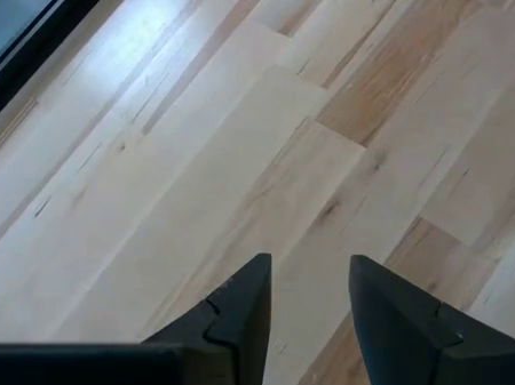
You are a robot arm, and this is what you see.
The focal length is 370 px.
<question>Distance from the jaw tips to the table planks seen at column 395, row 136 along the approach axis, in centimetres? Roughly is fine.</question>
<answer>12</answer>
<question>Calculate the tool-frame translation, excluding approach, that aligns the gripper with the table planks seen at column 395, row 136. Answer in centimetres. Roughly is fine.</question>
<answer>right: 5 / up: 2</answer>
